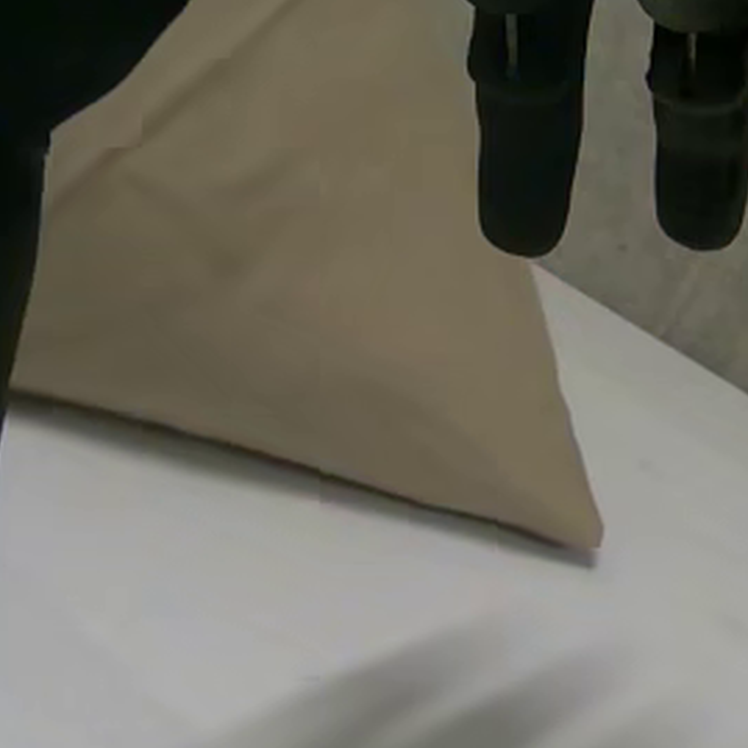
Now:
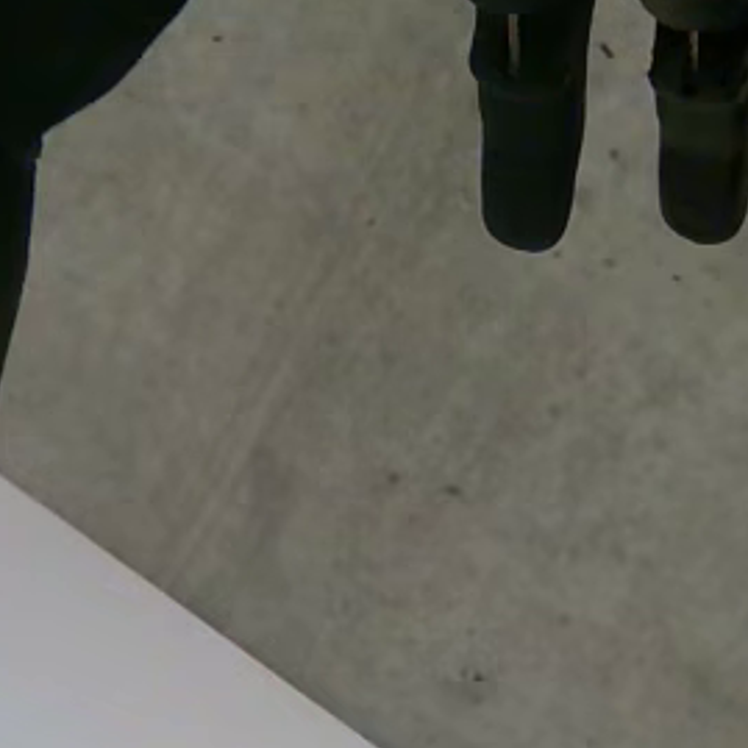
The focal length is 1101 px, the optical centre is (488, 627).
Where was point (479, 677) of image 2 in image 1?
out of view
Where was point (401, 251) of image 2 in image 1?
out of view
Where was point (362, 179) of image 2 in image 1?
out of view
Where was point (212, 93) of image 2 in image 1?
out of view
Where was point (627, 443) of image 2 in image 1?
out of view
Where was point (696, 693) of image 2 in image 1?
out of view
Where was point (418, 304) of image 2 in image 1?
out of view
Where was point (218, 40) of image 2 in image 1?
out of view
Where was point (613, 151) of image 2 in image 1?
out of view
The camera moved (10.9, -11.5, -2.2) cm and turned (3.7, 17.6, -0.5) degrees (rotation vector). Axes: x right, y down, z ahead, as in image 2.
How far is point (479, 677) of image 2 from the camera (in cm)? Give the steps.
Match in image 1: out of view, so can't triangulate
Estimated depth ≈ 69.5 cm
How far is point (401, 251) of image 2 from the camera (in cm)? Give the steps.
Match in image 1: out of view, so can't triangulate
Estimated depth ≈ 66.1 cm
